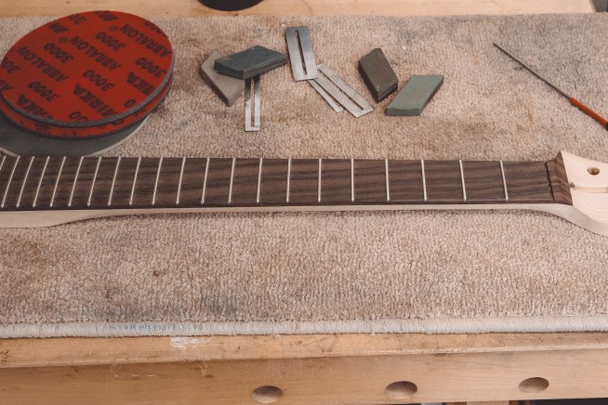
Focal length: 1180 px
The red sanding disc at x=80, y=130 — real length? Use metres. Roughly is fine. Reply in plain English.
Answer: I'd put the red sanding disc at x=80, y=130 at 0.14 m.
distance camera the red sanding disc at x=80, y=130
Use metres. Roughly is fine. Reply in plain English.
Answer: I'd say 1.05 m.
